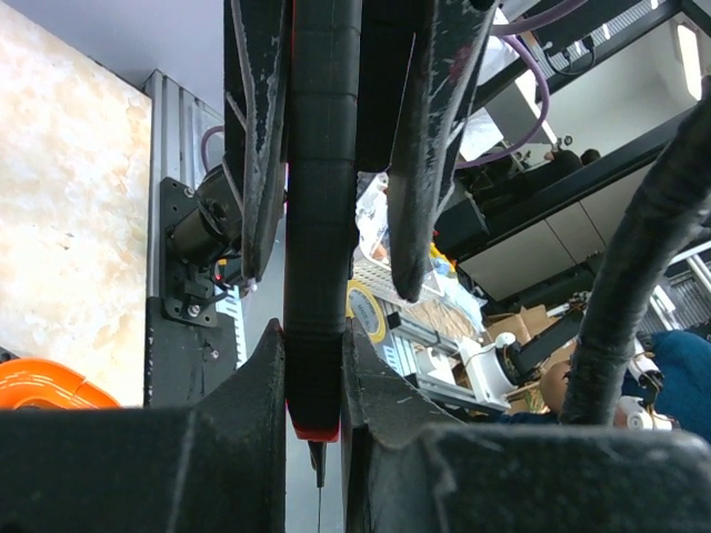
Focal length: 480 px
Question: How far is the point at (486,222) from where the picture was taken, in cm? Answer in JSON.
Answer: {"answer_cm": 438.8}

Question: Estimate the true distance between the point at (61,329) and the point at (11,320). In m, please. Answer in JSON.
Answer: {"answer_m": 0.040}

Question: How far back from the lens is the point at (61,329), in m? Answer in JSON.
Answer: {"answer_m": 0.392}

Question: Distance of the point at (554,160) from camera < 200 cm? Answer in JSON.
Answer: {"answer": false}

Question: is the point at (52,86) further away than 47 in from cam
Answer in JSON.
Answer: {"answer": false}

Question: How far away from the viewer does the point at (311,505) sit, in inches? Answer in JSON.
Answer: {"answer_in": 20.7}

